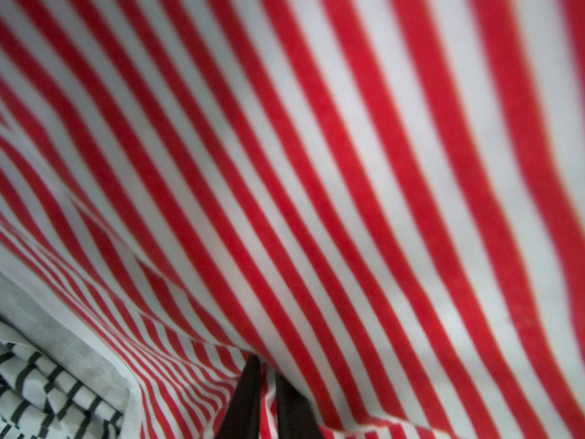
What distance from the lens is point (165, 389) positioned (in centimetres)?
13.7

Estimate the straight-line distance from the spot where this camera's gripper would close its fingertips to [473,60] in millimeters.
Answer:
99

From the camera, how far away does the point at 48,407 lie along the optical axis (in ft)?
0.500

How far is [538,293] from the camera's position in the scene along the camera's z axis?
56 millimetres

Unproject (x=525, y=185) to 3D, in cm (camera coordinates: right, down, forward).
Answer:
(4.2, -0.6, 4.9)

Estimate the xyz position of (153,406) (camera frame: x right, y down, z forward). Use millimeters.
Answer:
(-91, 114, 151)

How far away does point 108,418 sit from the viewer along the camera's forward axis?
0.164 meters

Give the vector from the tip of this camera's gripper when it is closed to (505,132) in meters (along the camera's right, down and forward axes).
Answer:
(0.046, -0.066, -0.047)

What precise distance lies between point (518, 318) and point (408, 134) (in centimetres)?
4.7

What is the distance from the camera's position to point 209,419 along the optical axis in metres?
0.134

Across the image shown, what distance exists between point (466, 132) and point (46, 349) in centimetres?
25.5

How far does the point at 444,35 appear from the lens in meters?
0.044

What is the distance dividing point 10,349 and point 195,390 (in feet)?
0.475

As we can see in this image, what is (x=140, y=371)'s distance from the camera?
138 mm

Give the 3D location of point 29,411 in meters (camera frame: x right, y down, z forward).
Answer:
(-0.180, 0.123, 0.149)

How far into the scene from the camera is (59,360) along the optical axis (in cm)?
16.0

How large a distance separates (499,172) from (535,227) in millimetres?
12

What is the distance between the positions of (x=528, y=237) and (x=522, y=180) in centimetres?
1.1

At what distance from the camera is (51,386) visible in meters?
0.153
